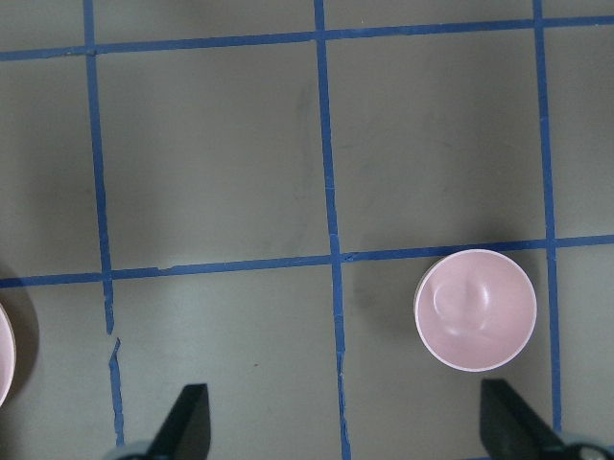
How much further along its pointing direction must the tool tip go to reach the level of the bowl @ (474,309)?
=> Approx. 12.3 in.
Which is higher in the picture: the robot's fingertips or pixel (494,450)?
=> The robot's fingertips.
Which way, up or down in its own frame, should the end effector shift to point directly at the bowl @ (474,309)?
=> Down.
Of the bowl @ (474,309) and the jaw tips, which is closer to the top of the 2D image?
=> The bowl @ (474,309).
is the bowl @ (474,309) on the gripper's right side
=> Yes
